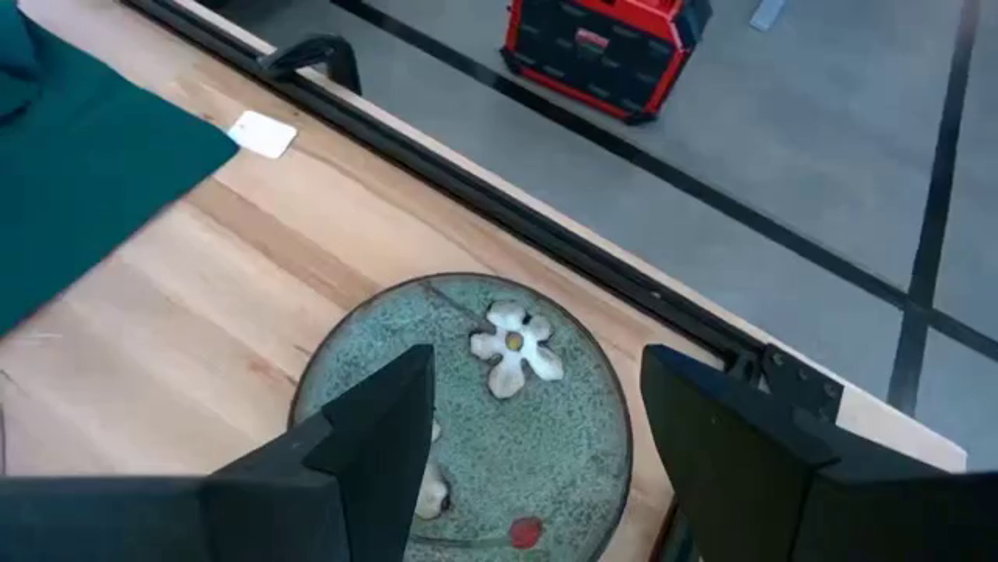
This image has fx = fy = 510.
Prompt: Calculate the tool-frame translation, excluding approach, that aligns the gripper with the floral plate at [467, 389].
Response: You'd move 3.0 cm to the left and 13.1 cm down.

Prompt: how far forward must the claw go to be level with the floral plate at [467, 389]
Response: Something like 19.5 cm.

